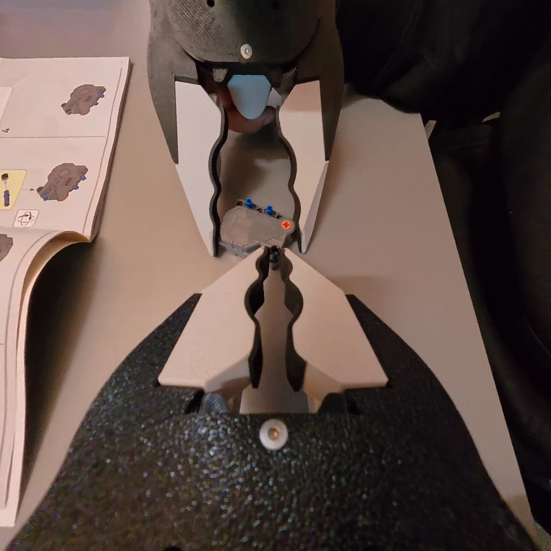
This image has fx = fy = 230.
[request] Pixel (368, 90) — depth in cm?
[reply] 22.0 cm.
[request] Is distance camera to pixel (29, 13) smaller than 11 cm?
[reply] No
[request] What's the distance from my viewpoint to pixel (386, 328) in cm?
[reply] It's 8.1 cm away.
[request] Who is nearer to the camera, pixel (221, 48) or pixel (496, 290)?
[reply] Looks like pixel (221, 48).
